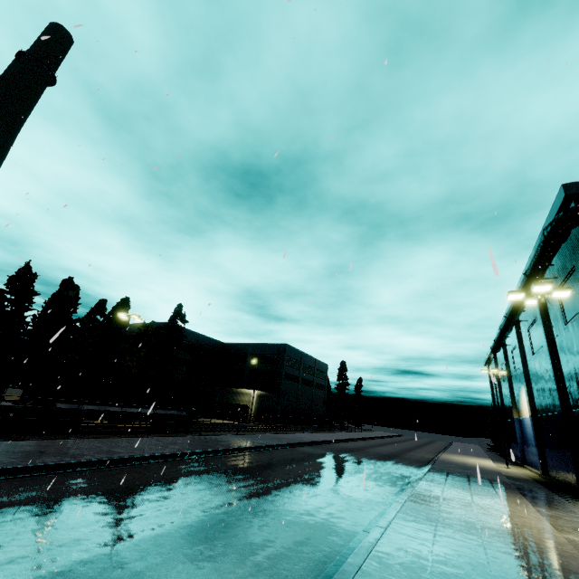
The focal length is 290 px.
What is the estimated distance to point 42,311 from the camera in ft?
127

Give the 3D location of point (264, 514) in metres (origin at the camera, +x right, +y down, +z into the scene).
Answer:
(-0.81, 7.32, 9.42)

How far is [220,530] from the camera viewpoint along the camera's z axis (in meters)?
7.85

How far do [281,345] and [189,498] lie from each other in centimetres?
4948

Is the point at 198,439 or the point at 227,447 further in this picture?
the point at 198,439

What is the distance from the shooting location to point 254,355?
61719 millimetres

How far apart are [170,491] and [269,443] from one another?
627 inches

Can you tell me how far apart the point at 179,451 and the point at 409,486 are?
41.1 feet

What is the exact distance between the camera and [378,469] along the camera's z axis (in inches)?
814

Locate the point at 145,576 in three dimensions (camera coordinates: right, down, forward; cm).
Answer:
(-274, 546, 550)

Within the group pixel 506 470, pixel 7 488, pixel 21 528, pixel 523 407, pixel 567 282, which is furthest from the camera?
pixel 523 407

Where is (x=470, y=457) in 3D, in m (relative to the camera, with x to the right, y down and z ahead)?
(22.16, 20.51, 35.38)

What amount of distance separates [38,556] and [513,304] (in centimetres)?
3216

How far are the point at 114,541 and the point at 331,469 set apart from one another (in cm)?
1450

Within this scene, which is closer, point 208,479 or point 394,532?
point 394,532

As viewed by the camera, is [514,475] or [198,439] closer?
[198,439]

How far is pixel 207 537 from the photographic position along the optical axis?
735 cm

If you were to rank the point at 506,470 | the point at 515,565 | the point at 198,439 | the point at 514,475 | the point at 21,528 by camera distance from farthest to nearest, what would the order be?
the point at 506,470 → the point at 514,475 → the point at 198,439 → the point at 515,565 → the point at 21,528

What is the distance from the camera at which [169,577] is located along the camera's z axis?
557 cm

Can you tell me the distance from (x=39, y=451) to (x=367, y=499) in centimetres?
1452

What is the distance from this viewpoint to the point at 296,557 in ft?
22.6

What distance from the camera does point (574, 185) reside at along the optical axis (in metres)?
15.3

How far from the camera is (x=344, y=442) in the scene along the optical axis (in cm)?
3712
